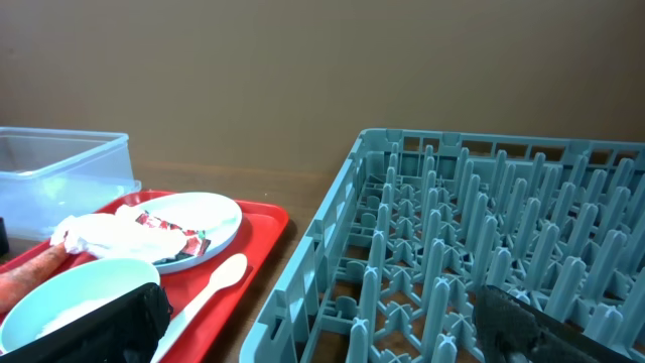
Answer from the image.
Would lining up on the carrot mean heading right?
Nope
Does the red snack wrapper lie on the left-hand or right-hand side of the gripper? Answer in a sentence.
With the gripper as reference, the red snack wrapper sits to the left.
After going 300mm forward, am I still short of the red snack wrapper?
Nope
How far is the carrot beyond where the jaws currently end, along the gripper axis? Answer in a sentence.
The carrot lies ahead of the gripper tips, along the gripper axis, by 195mm.
